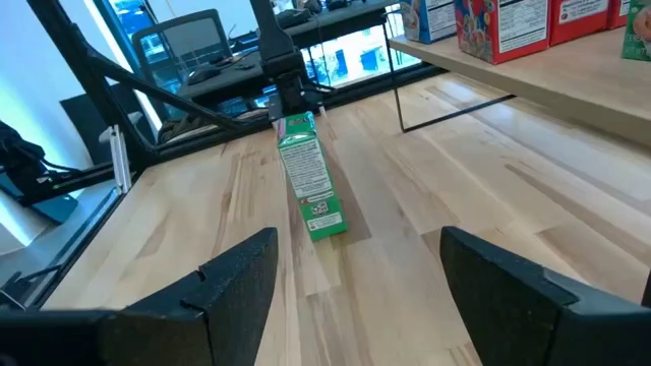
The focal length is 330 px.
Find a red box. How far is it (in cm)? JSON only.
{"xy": [580, 15], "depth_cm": 24.5}
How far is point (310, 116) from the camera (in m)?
0.353
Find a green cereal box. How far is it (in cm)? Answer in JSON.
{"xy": [299, 145], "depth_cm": 30.5}
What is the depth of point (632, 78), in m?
0.179
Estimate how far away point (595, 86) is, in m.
0.183
